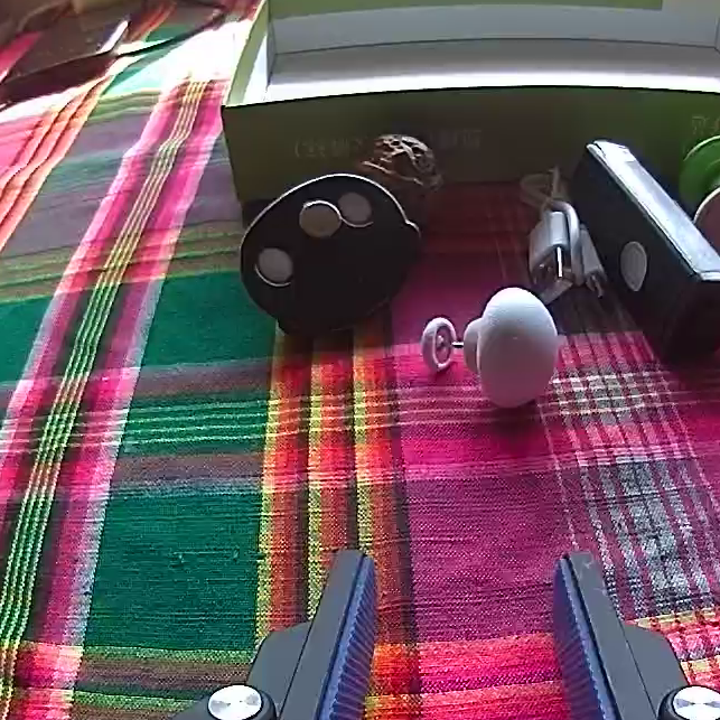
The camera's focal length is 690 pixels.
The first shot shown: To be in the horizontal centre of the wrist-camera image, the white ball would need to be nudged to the left.
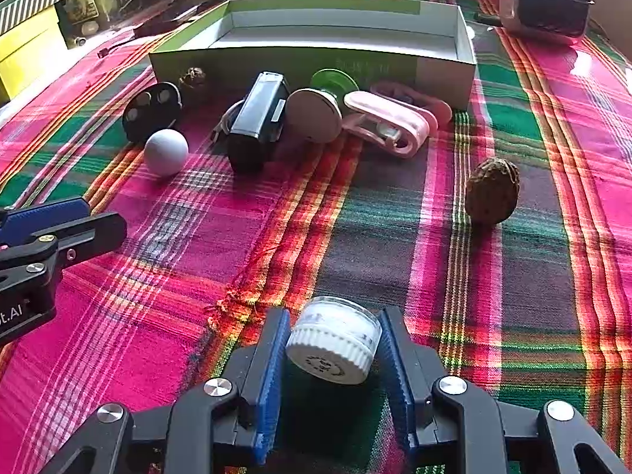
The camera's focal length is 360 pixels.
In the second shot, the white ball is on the left.
